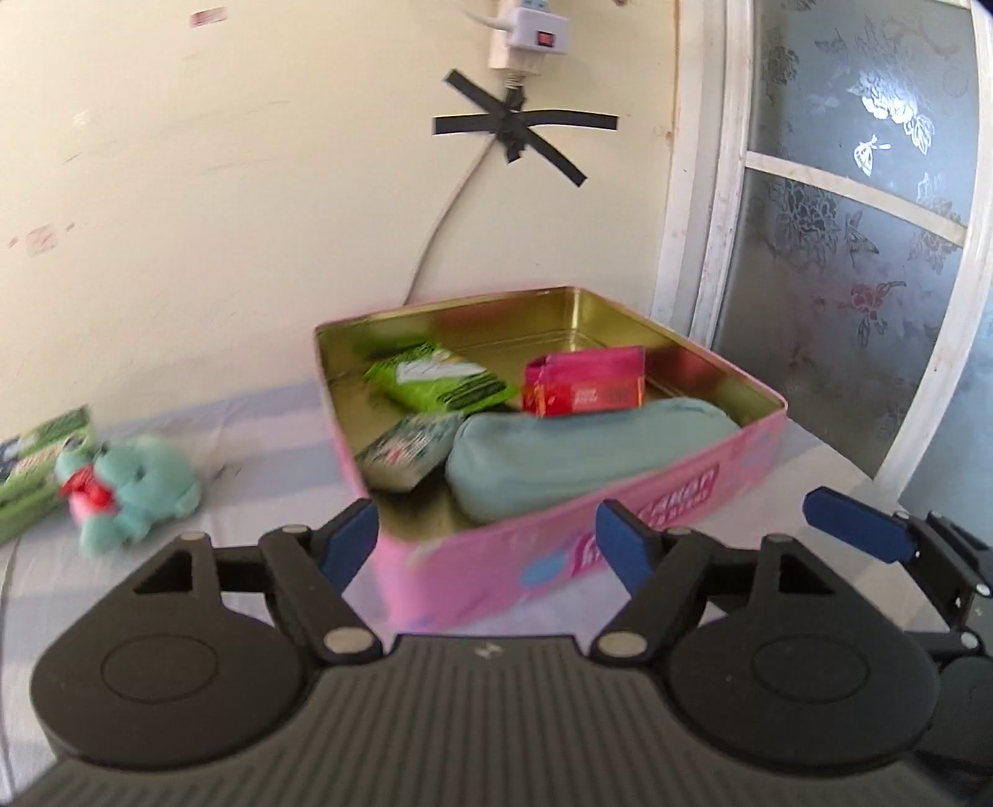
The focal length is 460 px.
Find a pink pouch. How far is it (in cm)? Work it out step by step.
Position in the image: (601, 379)
Endpoints: (523, 388), (644, 375)
Apparent size = √((644 - 523)² + (388 - 375)²) = 122 px
True size ≈ 9.7 cm
Distance from the camera = focal length × true size / apparent size = 460 × 9.7 / 122 = 36.6 cm
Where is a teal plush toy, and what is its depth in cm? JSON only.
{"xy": [129, 486], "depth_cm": 23.9}
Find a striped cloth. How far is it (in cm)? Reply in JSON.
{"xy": [264, 458], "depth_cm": 34.6}
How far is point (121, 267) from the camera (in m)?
0.322
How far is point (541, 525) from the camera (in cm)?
20.5
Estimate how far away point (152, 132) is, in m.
0.277
